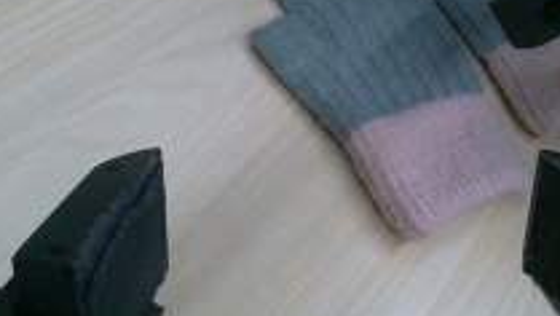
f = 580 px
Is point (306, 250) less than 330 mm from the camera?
Yes
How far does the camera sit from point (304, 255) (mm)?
Roughly 225 mm
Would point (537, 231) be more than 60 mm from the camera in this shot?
Yes
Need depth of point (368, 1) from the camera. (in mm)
Roughly 282 mm
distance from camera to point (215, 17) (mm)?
Roughly 264 mm
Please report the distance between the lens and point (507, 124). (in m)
Roughly 0.289 m
